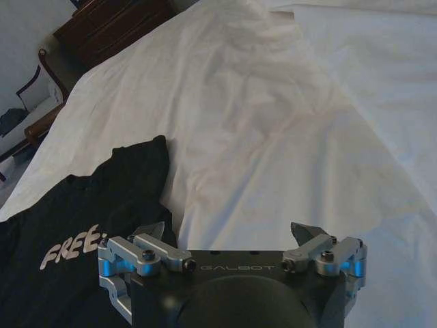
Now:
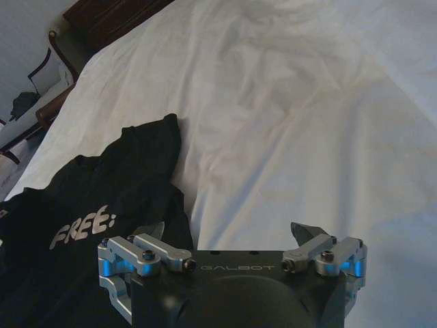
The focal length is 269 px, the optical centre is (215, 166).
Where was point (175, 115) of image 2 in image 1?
[163, 136]
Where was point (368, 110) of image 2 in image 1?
[336, 135]
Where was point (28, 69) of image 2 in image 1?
[16, 86]
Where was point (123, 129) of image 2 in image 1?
[113, 150]
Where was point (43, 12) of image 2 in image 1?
[33, 31]
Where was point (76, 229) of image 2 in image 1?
[67, 249]
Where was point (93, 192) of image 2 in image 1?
[84, 211]
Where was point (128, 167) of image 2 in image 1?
[118, 186]
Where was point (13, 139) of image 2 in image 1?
[0, 155]
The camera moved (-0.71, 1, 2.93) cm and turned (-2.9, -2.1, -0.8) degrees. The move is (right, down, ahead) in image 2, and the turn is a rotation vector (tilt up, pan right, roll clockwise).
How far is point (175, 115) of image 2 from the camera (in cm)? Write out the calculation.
Same point in image 1: (163, 136)
Lens distortion: small
Corrected for the turn = (163, 136) rotated by (2.9, 2.1, 0.8) degrees = (173, 122)
Disparity in y = 122 − 115 = 7 px, too small to triangulate
Depth ≈ 54.8 cm
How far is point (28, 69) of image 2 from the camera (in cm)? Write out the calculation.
Same point in image 1: (16, 86)
Lens distortion: small
Corrected for the turn = (16, 86) rotated by (2.9, 2.1, 0.8) degrees = (29, 71)
Disparity in y = 71 − 69 = 2 px, too small to triangulate
Depth ≈ 341.5 cm
